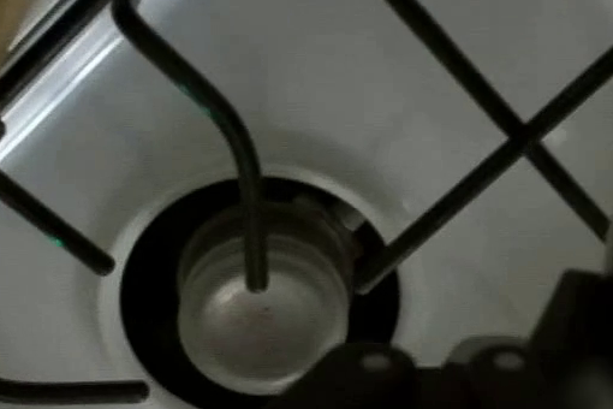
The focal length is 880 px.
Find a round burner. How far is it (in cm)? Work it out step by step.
Location: (226, 342)
Edges: (134, 353), (366, 224)
Size in the image = √((366 - 134)² + (353 - 224)²) = 265 px
True size ≈ 9.8 cm
Distance = focal length · true size / size in the image = 880 · 9.8 / 265 = 32.5 cm
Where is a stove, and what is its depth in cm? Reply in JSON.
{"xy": [322, 183], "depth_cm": 30.9}
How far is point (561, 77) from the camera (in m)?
0.309
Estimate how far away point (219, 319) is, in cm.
30.7
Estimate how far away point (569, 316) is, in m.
0.141
